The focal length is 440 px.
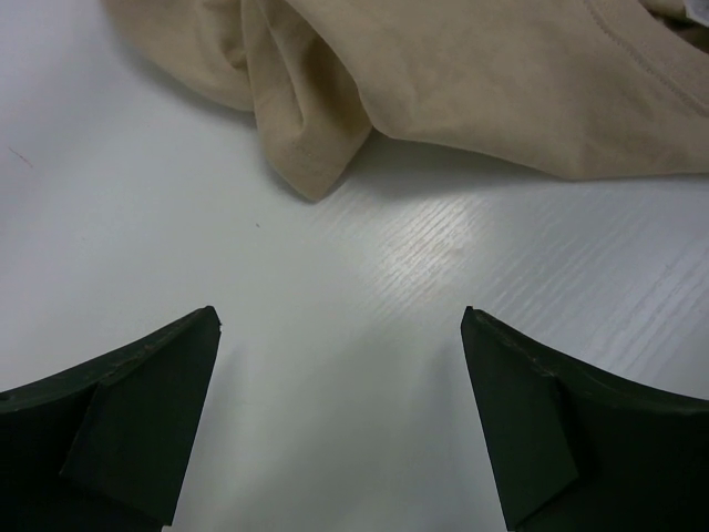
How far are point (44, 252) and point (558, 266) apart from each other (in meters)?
0.238

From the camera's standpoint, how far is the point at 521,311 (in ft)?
0.612

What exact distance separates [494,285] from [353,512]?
11.1cm

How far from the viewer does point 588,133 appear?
0.608 ft

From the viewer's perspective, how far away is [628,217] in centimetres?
19.2

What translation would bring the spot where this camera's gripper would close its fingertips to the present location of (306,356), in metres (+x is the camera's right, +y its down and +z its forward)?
(-0.016, 0.020, 0.039)

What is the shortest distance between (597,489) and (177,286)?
17.9cm

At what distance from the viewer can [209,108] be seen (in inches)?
8.49

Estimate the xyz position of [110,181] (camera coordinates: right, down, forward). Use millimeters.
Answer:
(-122, -42, 211)

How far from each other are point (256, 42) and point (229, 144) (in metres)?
0.048

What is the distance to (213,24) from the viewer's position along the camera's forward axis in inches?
7.78

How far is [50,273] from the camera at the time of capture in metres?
0.203

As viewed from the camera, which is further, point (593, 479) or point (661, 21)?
point (661, 21)

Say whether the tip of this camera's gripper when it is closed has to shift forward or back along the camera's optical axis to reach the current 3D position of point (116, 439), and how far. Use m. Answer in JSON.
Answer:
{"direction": "back", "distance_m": 0.062}

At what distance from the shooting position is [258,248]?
0.653ft

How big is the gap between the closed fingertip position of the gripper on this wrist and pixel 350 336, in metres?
0.041

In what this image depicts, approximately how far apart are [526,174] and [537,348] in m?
0.118

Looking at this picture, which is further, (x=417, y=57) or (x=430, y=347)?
(x=430, y=347)

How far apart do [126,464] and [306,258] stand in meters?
0.118

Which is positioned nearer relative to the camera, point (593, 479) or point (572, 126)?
point (593, 479)

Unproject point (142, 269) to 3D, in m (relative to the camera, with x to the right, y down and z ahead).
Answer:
(-0.100, 0.002, 0.201)

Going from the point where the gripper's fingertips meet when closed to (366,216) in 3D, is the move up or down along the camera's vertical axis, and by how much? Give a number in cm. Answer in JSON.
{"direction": "up", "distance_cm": 4.1}

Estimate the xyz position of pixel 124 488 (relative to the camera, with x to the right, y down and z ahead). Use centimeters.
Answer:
(-4.9, 4.6, 8.9)

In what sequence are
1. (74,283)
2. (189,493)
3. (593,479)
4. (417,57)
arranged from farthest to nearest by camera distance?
(74,283) > (189,493) > (417,57) > (593,479)

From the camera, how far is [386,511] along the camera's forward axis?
17.4 centimetres

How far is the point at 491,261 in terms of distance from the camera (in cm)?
19.2

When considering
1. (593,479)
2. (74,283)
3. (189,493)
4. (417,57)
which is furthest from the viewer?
(74,283)
